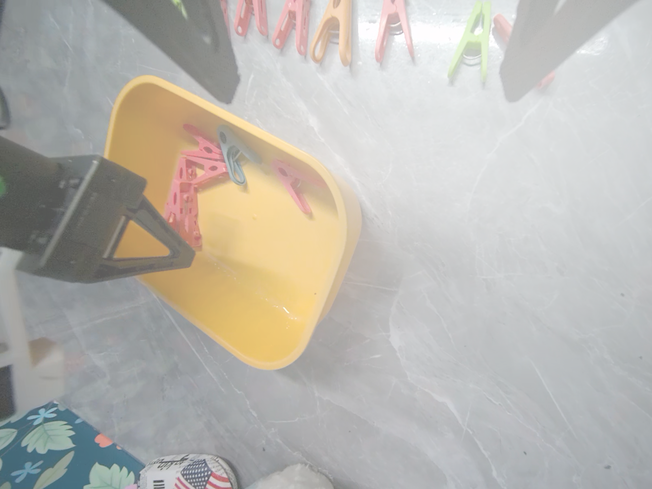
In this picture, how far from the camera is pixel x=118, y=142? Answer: 272 mm.
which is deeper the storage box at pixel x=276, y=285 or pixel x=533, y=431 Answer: The storage box at pixel x=276, y=285.
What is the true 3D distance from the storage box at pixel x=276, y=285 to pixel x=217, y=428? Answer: 210 mm.
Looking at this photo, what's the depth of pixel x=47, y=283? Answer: 501 mm.
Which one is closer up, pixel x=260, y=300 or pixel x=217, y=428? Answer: Pixel x=260, y=300.
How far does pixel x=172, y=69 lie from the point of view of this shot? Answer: 320 mm.
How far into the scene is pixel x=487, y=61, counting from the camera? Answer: 177 mm.
